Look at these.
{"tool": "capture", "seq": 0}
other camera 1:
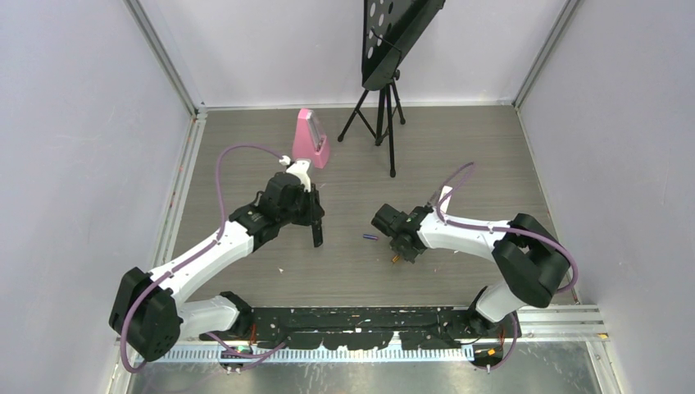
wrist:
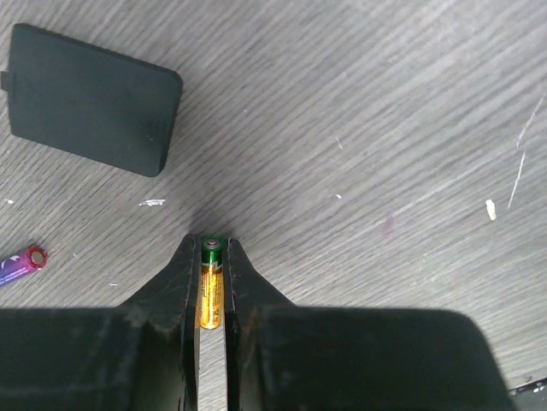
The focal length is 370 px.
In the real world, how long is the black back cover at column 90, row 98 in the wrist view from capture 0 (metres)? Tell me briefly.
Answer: 0.060 m or so.
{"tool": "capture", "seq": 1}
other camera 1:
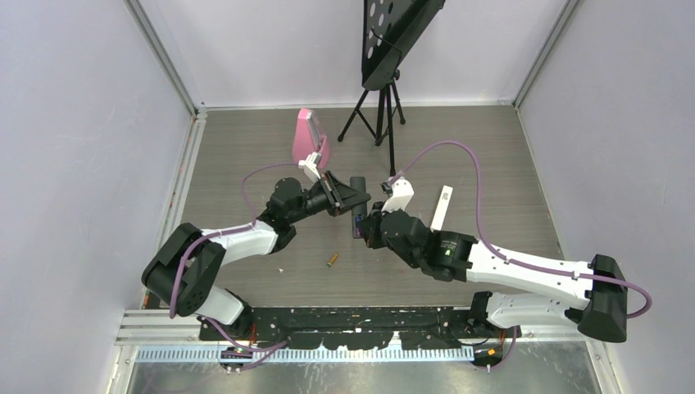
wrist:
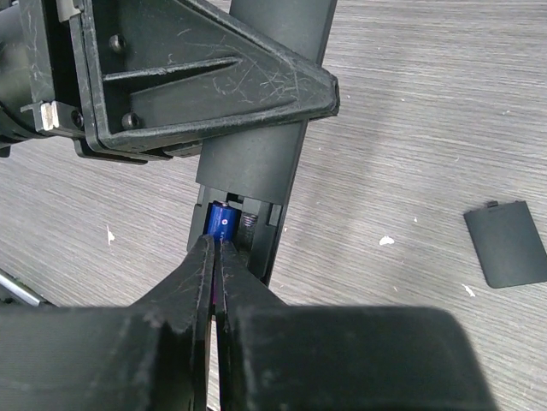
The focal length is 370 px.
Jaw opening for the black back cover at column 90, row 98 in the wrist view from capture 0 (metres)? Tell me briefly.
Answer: Best guess: 0.039 m.
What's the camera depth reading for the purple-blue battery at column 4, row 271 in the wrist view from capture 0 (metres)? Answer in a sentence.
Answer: It's 0.159 m away.
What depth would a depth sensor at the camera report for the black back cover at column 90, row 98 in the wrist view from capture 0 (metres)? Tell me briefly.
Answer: Roughly 0.124 m.
